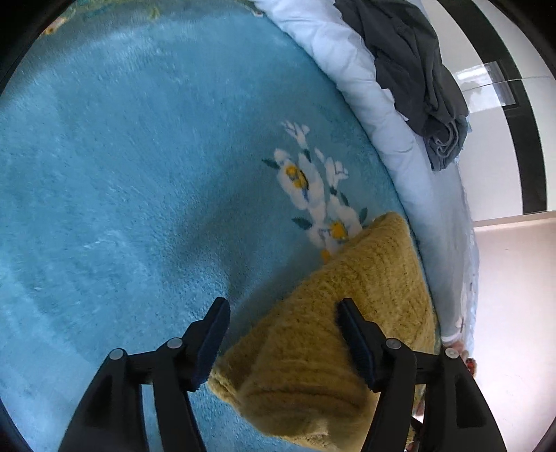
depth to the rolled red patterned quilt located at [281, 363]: Not in the image
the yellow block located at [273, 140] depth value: Not in view
